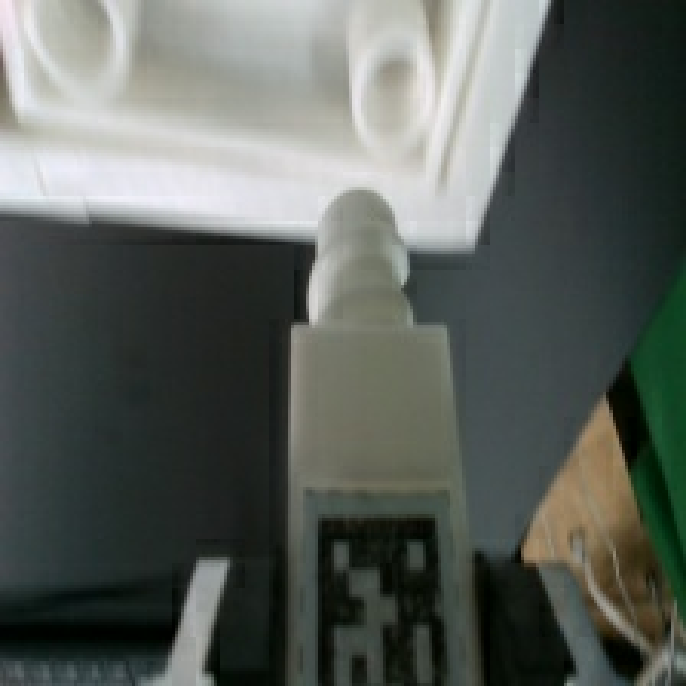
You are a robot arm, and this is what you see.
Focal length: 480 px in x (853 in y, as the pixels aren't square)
Query: Estimate the camera's range to the spot at column 120, row 35. (Unit: cm) Return JSON.
Result: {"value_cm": 18.2}
Query: distance from the spot at column 182, row 283 to the spot at column 71, row 476, in cm? Return JSON.
Result: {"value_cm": 14.9}
Query: Need the farther of the spot at column 71, row 476 and the spot at column 182, row 283 from the camera. Return JSON.
Result: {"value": "spot at column 71, row 476"}
Query: depth of the spot at column 179, row 280
(Unit: cm) Return JSON.
Result: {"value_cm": 26.6}
Query: I want to know how far the spot at column 436, row 261 is from the camera. (Unit: cm) Return JSON.
Result: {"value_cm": 27.4}
Query: The spot at column 350, row 32: less than 10 cm from camera? Return JSON.
Result: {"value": false}
Query: how far away is the spot at column 292, row 133 from the camera in this shot
(Unit: cm) Return JSON.
Result: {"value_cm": 19.6}
